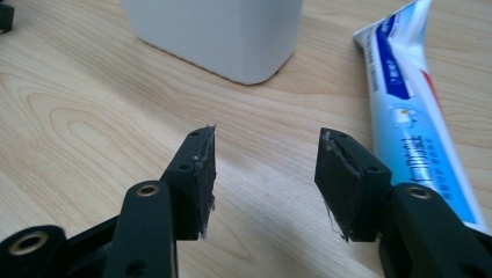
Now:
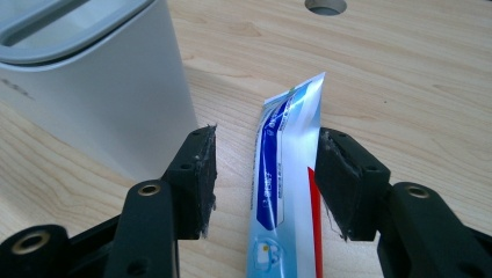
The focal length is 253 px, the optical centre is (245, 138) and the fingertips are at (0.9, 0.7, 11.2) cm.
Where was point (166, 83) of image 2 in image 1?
out of view
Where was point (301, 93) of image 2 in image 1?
[409, 6]
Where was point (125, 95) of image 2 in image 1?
out of view
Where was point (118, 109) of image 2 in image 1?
out of view
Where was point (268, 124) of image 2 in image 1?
[379, 30]
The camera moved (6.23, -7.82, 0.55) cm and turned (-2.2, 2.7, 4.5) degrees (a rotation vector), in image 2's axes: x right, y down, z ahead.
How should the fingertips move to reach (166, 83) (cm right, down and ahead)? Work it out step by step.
Match in image 1: out of view, so can't triangulate
Depth ≈ 14.0 cm
Right of the camera = (x − centre x) × depth ÷ focal length = (166 − 245) × 14.0 ÷ 253 = -4.4 cm
Down from the camera = (y − centre y) × depth ÷ focal length = (83 − 138) × 14.0 ÷ 253 = -3.0 cm
From the fingertips = (right, down, depth) − fingertips = (-4.4, -3.0, 14.0) − (0.9, 0.7, 11.2) = (-5.3, -3.7, 2.8) cm
If I closed now, would that point be between the fingertips? no
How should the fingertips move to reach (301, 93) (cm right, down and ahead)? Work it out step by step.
Match in image 1: (409, 6)
Lens distortion: small
Corrected for the turn = (409, 6) rotated by (2.2, -2.7, -4.5) degrees = (385, -15)
Shift in y = -15 − 93 = -108 px
Pixels from centre = -15 − 138 = -153 px
Depth = (focal length × move down − pixels from centre × move ahead) ÷ shift = (253 × (-7.82) − (-153) × 0.55) ÷ (-108) = (-1978.46 − (-84.15)) ÷ (-108) = -1894.31 ÷ (-108) = 17.5 cm
Right of the camera = (x − centre x) × depth ÷ focal length = (301 − 245) × 17.5 ÷ 253 = 3.9 cm
Down from the camera = (y − centre y) × depth ÷ focal length = (93 − 138) × 17.5 ÷ 253 = -3.1 cm
From the fingertips = (right, down, depth) − fingertips = (3.9, -3.1, 17.5) − (0.9, 0.7, 11.2) = (3.0, -3.8, 6.3) cm
If I closed now, would that point be between the fingertips? no
